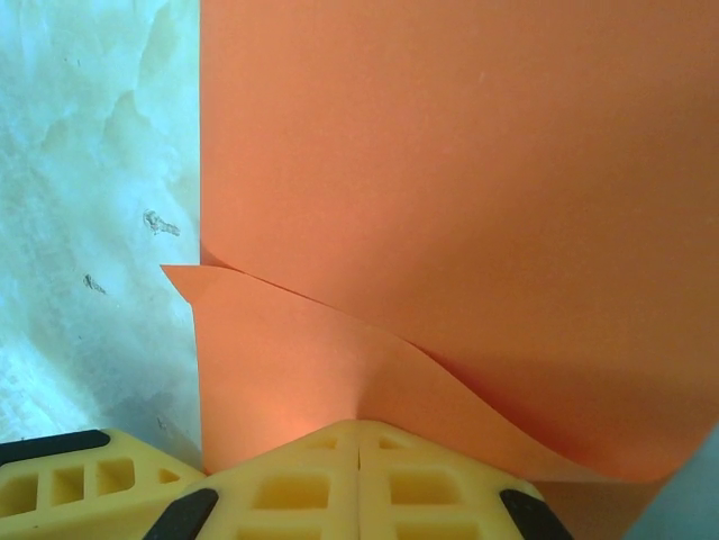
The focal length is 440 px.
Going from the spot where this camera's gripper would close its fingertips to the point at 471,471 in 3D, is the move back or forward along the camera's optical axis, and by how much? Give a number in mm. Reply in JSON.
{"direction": "back", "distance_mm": 25}

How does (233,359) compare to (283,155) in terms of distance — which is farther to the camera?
(233,359)

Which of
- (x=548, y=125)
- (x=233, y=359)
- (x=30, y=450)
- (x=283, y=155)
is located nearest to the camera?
(x=548, y=125)

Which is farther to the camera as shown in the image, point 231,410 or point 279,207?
point 231,410

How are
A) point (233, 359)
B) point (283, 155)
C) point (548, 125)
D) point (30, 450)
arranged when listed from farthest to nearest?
point (30, 450), point (233, 359), point (283, 155), point (548, 125)

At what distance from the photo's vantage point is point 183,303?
0.371 feet

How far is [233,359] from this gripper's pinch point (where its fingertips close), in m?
0.037

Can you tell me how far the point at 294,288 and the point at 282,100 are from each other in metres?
0.034

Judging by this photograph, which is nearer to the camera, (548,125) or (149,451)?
(548,125)

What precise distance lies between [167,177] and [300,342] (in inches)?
1.91

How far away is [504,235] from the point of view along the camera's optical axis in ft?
0.198

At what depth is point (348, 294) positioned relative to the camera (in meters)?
0.079

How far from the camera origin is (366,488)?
0.063 m

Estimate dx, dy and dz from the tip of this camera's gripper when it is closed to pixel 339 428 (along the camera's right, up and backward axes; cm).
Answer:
(-0.5, 0.6, 0.9)

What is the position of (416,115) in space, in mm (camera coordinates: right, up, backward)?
(8, 22, -61)

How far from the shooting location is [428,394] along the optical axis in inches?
3.00

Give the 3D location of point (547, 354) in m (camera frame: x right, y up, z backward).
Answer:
(0.027, -0.011, -0.062)

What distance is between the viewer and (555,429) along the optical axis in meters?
0.066

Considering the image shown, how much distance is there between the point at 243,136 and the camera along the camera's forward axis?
0.081 metres

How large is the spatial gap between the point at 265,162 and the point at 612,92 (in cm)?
5.4

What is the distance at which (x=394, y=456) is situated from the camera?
7.3 centimetres

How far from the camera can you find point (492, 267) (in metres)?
0.063

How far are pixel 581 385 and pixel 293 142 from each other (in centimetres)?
5.8

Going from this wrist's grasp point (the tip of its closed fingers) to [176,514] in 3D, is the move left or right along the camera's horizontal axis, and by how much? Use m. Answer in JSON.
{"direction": "left", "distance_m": 0.025}

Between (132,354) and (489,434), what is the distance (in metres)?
0.120

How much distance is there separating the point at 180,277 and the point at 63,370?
12.6 cm

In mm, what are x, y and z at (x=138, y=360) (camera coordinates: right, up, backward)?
(-71, -28, -142)
